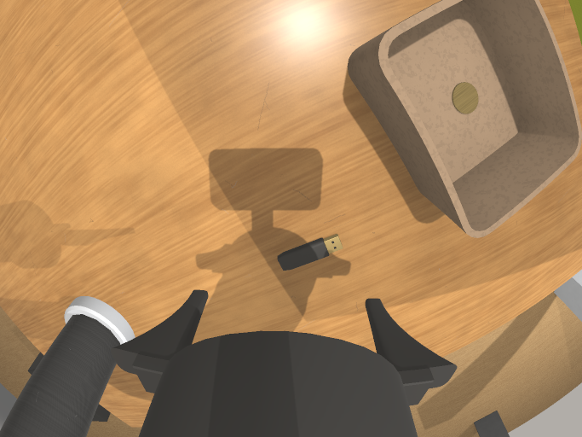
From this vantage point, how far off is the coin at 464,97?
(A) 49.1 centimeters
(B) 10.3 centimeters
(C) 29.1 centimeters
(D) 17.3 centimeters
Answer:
D
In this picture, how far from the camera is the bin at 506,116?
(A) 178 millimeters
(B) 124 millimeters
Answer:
A
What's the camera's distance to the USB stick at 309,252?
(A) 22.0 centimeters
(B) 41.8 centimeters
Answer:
A
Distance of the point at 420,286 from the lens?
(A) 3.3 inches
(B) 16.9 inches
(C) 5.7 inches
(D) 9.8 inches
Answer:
D
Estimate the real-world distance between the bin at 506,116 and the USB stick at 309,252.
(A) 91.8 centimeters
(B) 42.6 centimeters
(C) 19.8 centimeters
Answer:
C
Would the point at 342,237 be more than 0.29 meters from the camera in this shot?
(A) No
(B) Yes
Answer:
A
